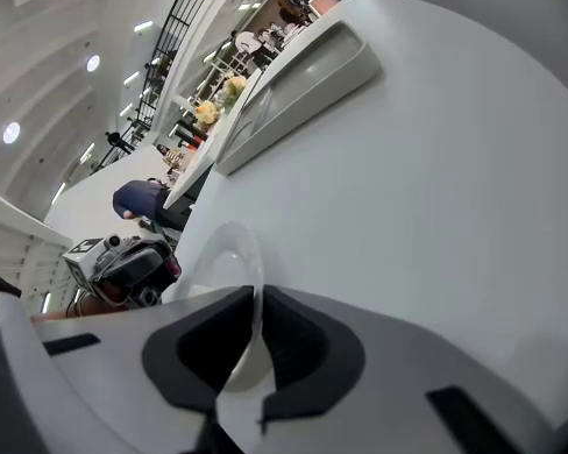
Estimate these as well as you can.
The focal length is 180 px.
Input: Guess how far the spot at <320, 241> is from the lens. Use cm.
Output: 11.7
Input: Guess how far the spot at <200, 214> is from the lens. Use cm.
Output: 35.8
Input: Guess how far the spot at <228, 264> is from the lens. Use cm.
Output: 16.6
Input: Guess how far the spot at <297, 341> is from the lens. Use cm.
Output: 7.9
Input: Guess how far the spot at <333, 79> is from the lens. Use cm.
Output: 12.8
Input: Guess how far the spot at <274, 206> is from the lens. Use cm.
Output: 16.9
